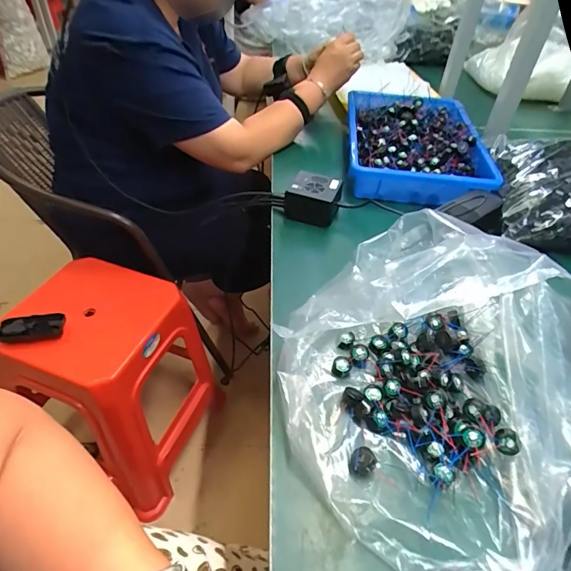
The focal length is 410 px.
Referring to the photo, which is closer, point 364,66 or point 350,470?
point 350,470

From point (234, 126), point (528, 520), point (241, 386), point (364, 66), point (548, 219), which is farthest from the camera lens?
point (241, 386)

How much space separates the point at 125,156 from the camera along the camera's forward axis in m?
0.918

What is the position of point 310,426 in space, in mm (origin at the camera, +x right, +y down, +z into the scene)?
(24, 138, 405)

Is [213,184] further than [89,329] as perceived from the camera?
Yes

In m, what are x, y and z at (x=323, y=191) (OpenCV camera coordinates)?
(0.060, -0.149, 0.653)

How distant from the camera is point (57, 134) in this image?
90.3cm

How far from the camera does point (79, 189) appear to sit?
0.943m

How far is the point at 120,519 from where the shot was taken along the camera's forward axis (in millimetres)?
245

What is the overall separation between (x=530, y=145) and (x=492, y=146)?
2.74 inches

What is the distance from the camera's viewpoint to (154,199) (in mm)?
1061

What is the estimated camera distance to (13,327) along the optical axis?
794 mm

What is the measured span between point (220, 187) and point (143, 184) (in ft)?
0.631

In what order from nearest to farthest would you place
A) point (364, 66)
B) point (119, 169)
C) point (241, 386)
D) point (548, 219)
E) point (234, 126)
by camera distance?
point (548, 219)
point (234, 126)
point (119, 169)
point (364, 66)
point (241, 386)

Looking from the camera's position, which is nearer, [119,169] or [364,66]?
[119,169]

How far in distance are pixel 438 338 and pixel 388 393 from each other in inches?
3.25

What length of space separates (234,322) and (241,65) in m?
0.843

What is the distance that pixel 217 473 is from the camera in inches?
44.94

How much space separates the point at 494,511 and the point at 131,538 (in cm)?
29.3

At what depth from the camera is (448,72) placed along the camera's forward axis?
104.2 cm

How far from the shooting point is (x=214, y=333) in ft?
5.174

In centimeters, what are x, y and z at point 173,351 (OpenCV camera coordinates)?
(-32.9, 19.3, 121.1)

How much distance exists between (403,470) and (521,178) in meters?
0.513
